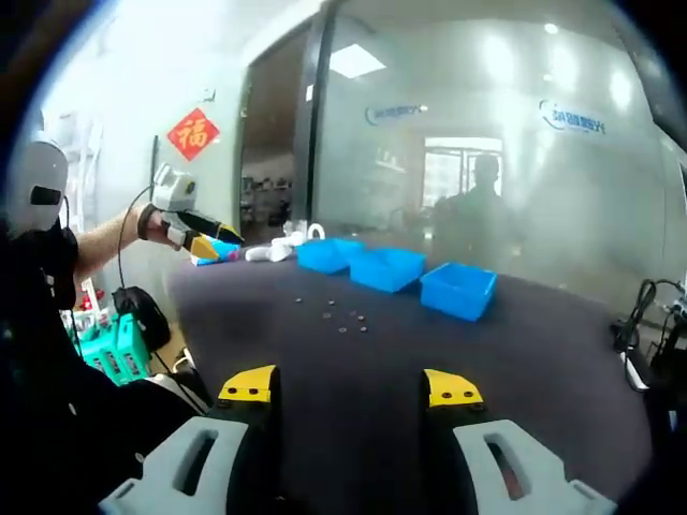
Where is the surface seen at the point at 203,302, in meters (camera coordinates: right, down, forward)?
(-0.278, 0.067, 0.346)

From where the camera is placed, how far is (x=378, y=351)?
263 mm

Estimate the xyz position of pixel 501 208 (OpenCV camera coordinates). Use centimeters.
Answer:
(42.9, -16.7, 55.6)

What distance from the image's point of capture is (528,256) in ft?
1.742

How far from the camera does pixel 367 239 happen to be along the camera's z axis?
35.13 inches

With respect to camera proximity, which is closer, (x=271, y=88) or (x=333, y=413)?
(x=333, y=413)

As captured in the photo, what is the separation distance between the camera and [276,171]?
1.364m

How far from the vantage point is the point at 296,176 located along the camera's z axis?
3.276 ft

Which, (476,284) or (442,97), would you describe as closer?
(476,284)

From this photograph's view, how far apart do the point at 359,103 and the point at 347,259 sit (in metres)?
0.676

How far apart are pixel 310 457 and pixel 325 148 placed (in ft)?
3.446

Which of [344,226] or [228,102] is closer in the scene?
[344,226]

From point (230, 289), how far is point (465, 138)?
0.756 m

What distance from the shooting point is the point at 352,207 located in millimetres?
905

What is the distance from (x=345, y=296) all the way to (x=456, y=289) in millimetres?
197

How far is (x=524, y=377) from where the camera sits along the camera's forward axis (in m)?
0.192

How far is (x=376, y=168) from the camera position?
795 millimetres
